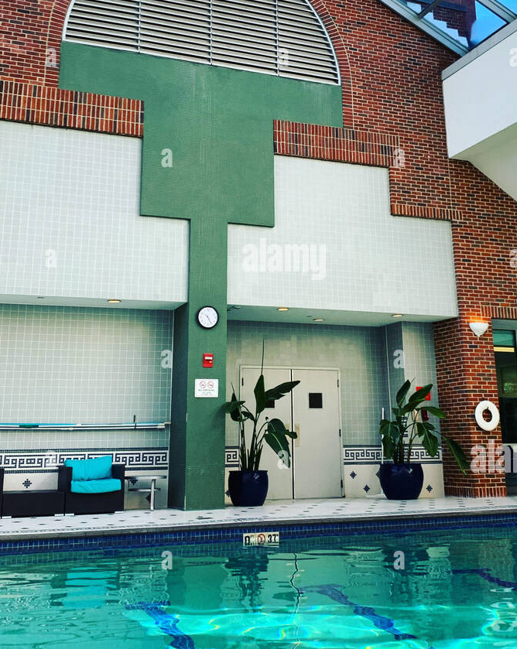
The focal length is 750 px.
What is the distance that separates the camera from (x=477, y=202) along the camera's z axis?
38.4 feet

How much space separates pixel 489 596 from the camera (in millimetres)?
4894

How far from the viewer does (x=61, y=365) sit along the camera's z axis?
10142 millimetres

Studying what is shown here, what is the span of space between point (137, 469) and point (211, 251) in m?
3.09

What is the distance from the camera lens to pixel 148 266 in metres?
9.83

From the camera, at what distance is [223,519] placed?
830 centimetres

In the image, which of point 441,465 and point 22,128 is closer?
point 22,128

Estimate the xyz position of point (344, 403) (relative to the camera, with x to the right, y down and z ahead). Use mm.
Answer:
(1356, 1231, 11767)

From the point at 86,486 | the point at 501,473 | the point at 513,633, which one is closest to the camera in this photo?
the point at 513,633

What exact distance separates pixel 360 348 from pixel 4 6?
712 cm

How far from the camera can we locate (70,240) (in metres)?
9.53

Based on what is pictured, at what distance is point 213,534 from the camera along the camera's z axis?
7.87m

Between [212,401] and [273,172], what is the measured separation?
3339 millimetres

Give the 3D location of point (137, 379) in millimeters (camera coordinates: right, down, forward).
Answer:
(-1663, 750, 10438)

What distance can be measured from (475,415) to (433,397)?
2.57ft

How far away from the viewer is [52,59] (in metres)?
9.91

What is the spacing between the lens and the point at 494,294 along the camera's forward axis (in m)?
11.5

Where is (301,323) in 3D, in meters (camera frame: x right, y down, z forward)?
(0.68, -0.02, 11.77)

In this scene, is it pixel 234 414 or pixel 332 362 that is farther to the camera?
pixel 332 362

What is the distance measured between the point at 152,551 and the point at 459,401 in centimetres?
574

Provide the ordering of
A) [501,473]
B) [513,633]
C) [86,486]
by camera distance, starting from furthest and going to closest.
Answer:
[501,473] → [86,486] → [513,633]

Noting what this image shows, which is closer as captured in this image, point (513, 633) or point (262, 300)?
point (513, 633)

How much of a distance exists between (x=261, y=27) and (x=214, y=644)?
938 cm
